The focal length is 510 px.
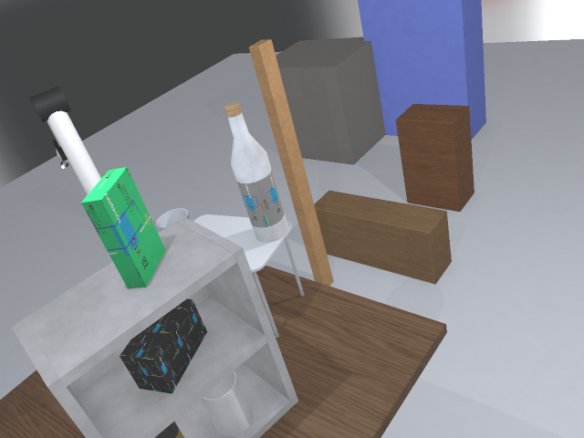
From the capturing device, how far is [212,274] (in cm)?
77.5

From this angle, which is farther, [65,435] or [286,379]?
[65,435]

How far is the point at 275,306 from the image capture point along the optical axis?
1250mm

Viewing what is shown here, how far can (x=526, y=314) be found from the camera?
6.992ft

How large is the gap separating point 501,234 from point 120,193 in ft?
7.350

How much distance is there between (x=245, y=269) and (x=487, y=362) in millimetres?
1495

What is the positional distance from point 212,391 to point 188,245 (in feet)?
1.037

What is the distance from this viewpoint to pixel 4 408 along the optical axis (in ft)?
3.853

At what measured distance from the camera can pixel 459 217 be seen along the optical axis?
108.61 inches

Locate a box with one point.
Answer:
[165,349]

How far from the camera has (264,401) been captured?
1002 millimetres

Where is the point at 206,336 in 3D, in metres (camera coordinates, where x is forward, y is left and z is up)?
(0.923, 0.155, -0.213)

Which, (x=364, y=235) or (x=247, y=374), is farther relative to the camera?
(x=364, y=235)

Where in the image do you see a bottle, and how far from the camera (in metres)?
(255, 181), 1.017 metres

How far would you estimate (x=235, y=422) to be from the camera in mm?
936

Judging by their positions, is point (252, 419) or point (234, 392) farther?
point (252, 419)

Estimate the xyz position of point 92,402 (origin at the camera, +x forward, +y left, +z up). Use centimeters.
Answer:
(85.3, 33.9, -31.3)

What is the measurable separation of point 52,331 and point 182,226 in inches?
10.78

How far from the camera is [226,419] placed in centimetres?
92.5
